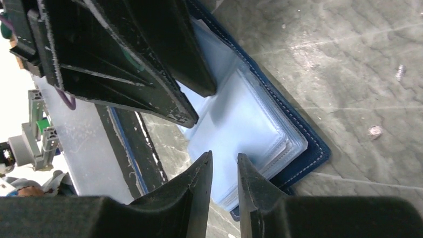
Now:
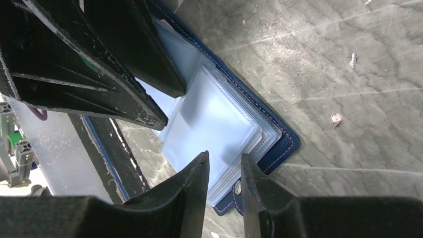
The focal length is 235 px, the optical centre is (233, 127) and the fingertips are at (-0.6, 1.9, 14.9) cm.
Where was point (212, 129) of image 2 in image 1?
[239, 132]
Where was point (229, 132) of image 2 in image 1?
[254, 137]
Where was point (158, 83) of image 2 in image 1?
[190, 81]
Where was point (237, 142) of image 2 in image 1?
[262, 148]
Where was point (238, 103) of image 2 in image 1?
[267, 109]
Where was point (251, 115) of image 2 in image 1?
[278, 122]
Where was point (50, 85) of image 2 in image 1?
[91, 77]
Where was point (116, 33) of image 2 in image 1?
[155, 31]
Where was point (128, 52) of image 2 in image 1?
[164, 50]
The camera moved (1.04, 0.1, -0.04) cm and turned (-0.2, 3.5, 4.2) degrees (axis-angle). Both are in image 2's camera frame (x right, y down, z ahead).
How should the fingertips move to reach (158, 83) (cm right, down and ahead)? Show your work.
In image 1: (190, 81)
Lens distortion: small
Corrected for the turn = (190, 81) rotated by (0.2, -3.5, -4.2) degrees = (172, 83)
Shift in x = 172 - 158 = 14 px
Pixels from centre = 172 - 233 = -61 px
Depth = (focal length * move right - pixels from centre * move ahead) / shift = (235 * 1.04 - (-61) * (-0.04)) / 14 = (244.4 - 2.44) / 14 = 241.96 / 14 = 17.3 cm
Right of the camera = (x - centre x) * depth / focal length = (158 - 233) * 17.3 / 235 = -5.5 cm
Down from the camera = (y - centre y) * depth / focal length = (83 - 127) * 17.3 / 235 = -3.2 cm
From the fingertips = (right, down, depth) - fingertips = (-5.5, -3.2, 17.3) - (-0.6, 1.9, 14.9) = (-4.9, -5.1, 2.4) cm
Is that point where the fingertips would close? no
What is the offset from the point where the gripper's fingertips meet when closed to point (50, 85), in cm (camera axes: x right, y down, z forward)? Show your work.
In image 1: (91, 77)
Lens distortion: small, but the shift is too small to rely on once the turn is undone
Depth: about 13.6 cm
Right of the camera = (x - centre x) * depth / focal length = (50 - 233) * 13.6 / 235 = -10.6 cm
Down from the camera = (y - centre y) * depth / focal length = (85 - 127) * 13.6 / 235 = -2.4 cm
From the fingertips = (right, down, depth) - fingertips = (-10.6, -2.4, 13.6) - (-0.6, 1.9, 14.9) = (-10.0, -4.3, -1.3) cm
Is that point where the fingertips would close? no
